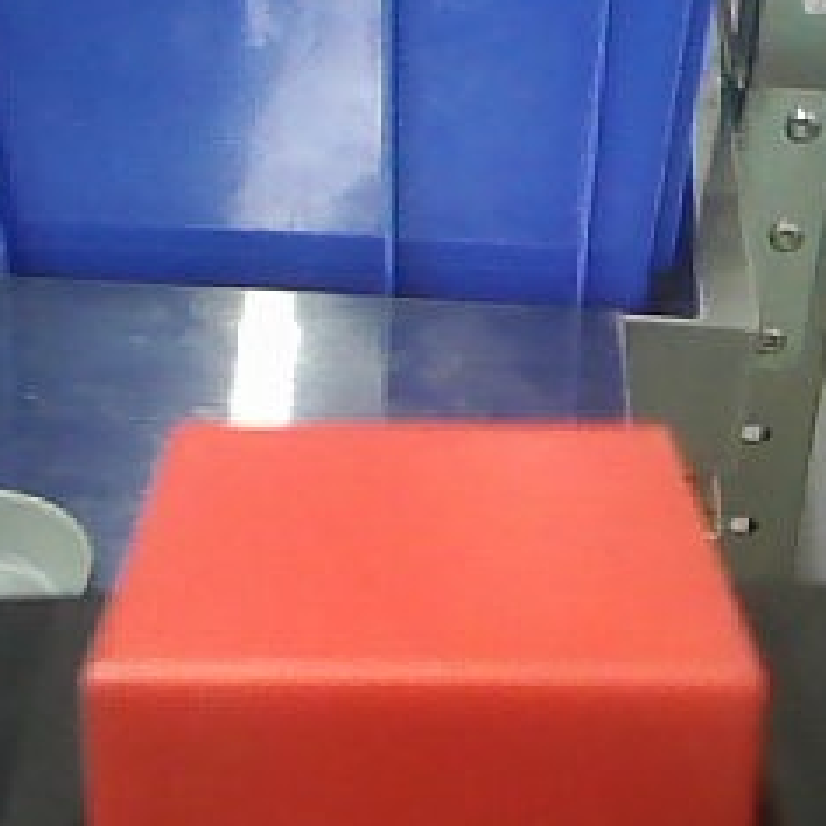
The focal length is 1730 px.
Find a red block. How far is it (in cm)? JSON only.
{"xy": [428, 687], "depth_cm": 7.9}
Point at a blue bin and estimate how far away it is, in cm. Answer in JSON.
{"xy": [365, 22], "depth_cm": 53.4}
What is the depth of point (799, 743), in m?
0.09
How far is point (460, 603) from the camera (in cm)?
8.5
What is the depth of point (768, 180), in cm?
68.1
